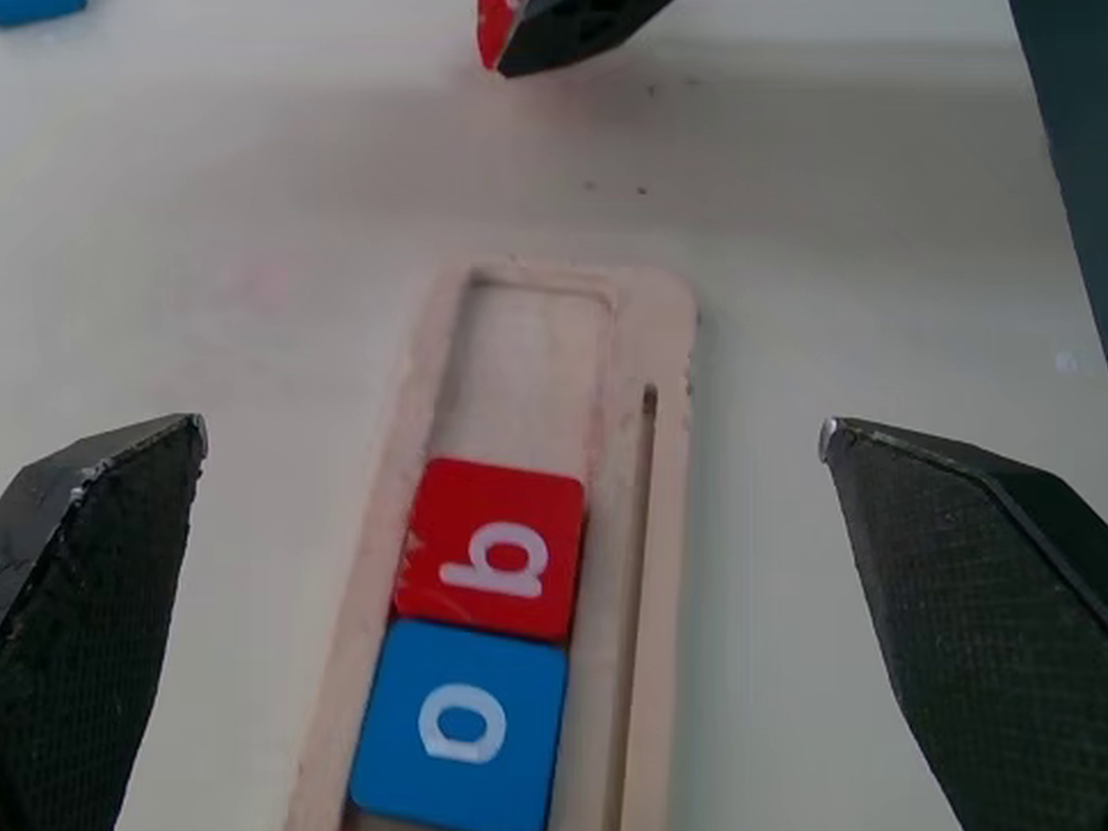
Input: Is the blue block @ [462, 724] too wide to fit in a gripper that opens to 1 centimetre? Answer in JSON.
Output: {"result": true}
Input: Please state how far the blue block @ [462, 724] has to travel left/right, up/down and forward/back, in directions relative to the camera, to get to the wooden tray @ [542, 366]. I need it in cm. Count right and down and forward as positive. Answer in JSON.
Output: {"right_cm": 1.9, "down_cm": -5.9, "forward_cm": 4.6}
